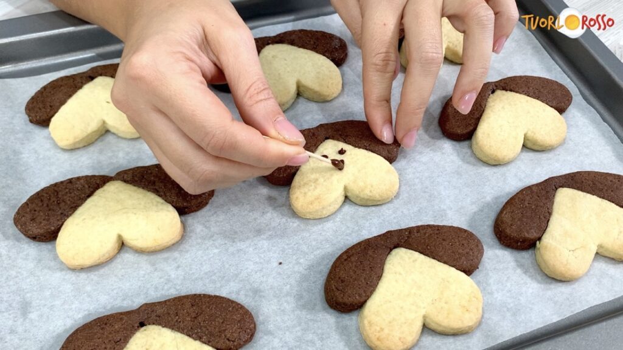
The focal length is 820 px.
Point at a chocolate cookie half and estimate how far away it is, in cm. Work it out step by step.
Position in the image: (80, 189)
Endpoints: (13, 217), (213, 190)
Apparent size = sqrt((213 - 13)**2 + (217 - 190)**2) = 202 px
Actual size ~ 8.4 cm
Depth = focal length * actual size / apparent size = 820 * 8.4 / 202 = 34.1 cm
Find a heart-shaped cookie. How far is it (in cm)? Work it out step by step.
Position in the image: (107, 215)
Endpoints: (17, 226), (210, 198)
Apparent size = sqrt((210 - 17)**2 + (226 - 198)**2) = 195 px
Actual size ~ 7.9 cm
Depth = focal length * actual size / apparent size = 820 * 7.9 / 195 = 33.2 cm
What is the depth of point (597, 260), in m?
0.33
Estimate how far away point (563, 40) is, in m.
0.39
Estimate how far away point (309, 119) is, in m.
0.38
